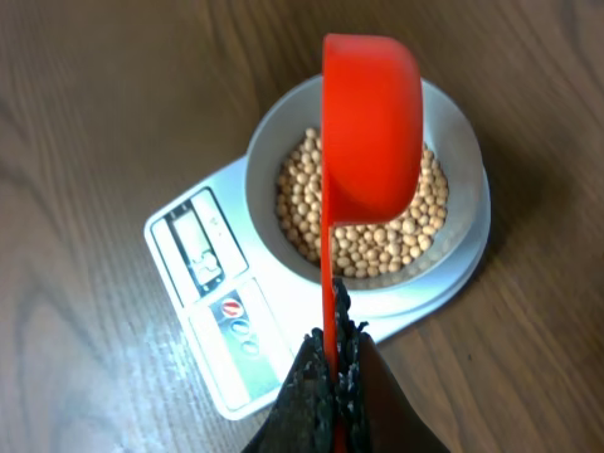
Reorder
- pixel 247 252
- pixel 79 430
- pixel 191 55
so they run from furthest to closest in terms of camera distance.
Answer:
pixel 191 55 → pixel 79 430 → pixel 247 252

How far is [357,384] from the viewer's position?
7.0 cm

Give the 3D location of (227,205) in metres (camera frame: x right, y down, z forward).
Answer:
(-0.050, -0.014, 0.282)

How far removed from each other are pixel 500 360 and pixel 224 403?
173 millimetres

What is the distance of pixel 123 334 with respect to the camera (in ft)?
0.986

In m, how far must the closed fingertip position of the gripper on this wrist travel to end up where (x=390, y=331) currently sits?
0.156

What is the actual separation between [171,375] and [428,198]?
8.18 inches

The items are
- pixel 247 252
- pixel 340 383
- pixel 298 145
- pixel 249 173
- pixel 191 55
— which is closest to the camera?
pixel 340 383

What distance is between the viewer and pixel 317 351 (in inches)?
3.40

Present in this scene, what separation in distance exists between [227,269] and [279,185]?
0.241 ft

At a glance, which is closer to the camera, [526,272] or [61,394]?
[526,272]

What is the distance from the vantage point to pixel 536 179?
261 millimetres

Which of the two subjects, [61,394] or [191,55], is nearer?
[61,394]

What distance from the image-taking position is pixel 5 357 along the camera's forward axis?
12.50 inches

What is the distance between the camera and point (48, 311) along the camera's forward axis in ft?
1.044

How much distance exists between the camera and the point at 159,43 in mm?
355

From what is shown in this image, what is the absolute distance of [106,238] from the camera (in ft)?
1.056

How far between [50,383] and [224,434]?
13.8cm

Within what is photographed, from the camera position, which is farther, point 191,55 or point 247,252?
point 191,55

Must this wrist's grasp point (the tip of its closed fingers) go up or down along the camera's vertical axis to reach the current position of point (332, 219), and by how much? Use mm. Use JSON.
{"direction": "up", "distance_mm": 36}

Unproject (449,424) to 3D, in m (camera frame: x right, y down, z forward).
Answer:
(0.089, 0.119, 0.241)

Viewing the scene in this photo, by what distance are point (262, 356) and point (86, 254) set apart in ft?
0.546

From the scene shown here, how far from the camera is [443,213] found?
0.731 ft

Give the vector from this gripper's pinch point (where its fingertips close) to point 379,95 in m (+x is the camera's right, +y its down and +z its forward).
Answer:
(0.016, -0.070, 0.015)

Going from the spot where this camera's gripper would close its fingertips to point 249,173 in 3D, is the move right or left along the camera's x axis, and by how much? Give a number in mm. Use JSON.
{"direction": "left", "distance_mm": 33}

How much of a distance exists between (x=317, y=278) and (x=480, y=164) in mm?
95

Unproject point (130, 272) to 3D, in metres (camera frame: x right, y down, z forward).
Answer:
(-0.127, 0.034, 0.310)
